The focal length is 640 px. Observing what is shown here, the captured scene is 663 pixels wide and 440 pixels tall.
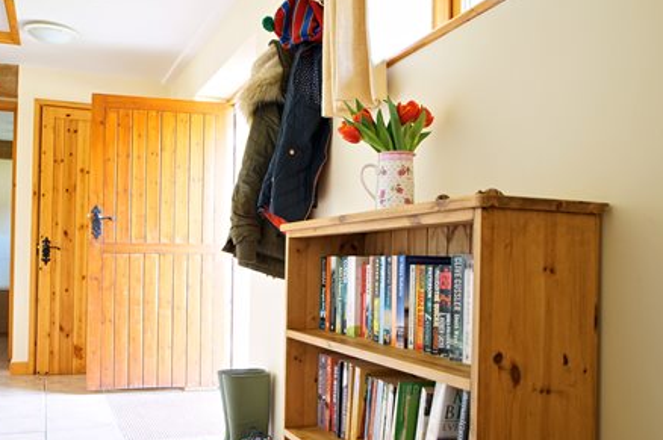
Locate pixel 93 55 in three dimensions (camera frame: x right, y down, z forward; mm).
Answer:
(-1706, -1178, 4597)

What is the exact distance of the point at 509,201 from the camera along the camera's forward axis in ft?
3.74

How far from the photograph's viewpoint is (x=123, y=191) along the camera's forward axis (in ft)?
13.7

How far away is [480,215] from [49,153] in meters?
4.47

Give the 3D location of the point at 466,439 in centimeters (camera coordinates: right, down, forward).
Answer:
(27, 43, 125)

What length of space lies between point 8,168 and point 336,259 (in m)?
7.08

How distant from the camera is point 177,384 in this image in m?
4.19

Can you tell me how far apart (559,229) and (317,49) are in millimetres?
1400

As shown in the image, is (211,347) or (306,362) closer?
(306,362)

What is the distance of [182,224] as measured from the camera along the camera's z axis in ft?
14.1

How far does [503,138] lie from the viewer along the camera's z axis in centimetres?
150

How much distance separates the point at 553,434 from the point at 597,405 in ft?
0.42

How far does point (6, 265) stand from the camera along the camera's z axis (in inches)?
311

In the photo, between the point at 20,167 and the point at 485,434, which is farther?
the point at 20,167

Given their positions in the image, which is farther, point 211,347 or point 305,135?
point 211,347

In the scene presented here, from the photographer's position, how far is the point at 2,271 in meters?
7.89

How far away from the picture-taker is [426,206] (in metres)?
1.25

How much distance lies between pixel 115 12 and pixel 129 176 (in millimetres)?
1019

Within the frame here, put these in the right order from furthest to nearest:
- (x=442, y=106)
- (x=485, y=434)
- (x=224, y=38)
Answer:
(x=224, y=38) → (x=442, y=106) → (x=485, y=434)

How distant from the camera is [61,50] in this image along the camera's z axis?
4486 mm

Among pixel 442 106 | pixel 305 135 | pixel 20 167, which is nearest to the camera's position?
pixel 442 106

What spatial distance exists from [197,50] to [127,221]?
4.12 feet

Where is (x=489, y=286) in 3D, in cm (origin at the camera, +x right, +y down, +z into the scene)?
(27, 12, 112)
